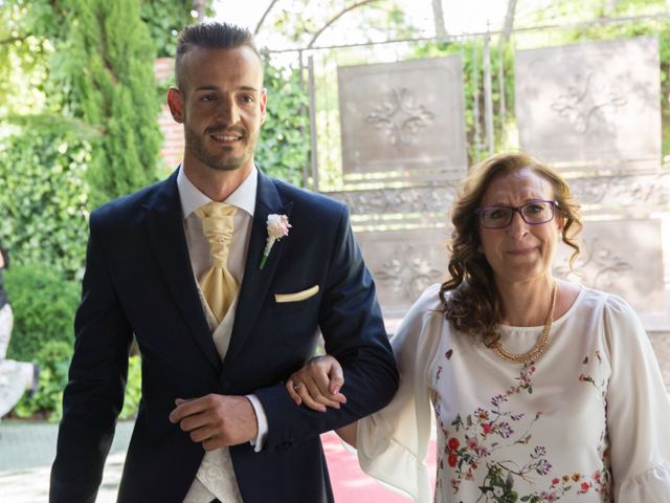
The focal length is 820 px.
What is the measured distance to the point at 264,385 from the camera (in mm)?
1724

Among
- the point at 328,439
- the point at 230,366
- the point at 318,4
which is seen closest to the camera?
the point at 230,366

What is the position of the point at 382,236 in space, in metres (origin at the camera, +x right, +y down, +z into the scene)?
(0.36, -0.12, 6.24)

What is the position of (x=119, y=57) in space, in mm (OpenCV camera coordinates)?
(-1606, -1450, 6141)

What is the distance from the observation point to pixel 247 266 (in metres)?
1.72

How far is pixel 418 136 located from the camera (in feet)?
20.2

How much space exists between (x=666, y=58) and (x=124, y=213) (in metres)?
7.34

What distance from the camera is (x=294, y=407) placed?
1657 mm

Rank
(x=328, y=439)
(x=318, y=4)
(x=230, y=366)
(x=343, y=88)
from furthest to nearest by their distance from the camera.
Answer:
1. (x=318, y=4)
2. (x=343, y=88)
3. (x=328, y=439)
4. (x=230, y=366)

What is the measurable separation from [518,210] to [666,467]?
62cm

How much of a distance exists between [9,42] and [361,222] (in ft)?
11.2

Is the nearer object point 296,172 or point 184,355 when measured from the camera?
point 184,355

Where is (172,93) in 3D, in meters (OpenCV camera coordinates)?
(-0.35, -0.34, 1.78)

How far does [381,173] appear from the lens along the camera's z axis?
6203mm

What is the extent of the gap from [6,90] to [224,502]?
20.5ft

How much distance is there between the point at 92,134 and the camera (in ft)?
20.0

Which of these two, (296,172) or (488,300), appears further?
(296,172)

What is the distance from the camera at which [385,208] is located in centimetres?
621

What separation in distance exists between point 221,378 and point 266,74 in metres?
5.20

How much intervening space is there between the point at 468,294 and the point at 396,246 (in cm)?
434

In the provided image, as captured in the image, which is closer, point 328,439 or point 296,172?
point 328,439

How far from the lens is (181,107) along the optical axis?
176 centimetres

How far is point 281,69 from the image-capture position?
6.59m
